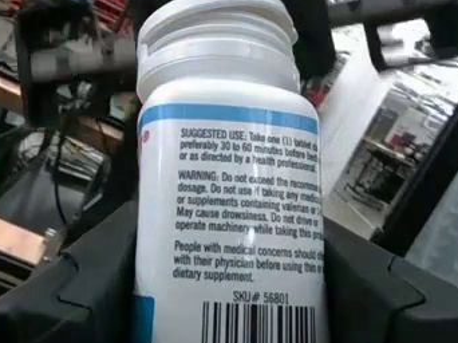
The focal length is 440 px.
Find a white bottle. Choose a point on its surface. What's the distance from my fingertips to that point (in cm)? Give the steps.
Where the fingertips would meet: at (221, 222), depth ≈ 11.0 cm
White bottle: at (229, 318), depth ≈ 7.1 cm
Forward = object depth - fingertip depth = 7.1 - 11.0 = -3.9 cm
Right of the fingertips ≈ -0.2 cm
Down from the fingertips ≈ 0.9 cm
Total distance = √(forward² + right² + down²) = √((-3.9)² + (-0.2)² + 0.9²) = 4.0 cm
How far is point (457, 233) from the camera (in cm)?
248.4
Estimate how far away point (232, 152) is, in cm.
7.9
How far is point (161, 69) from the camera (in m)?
0.09
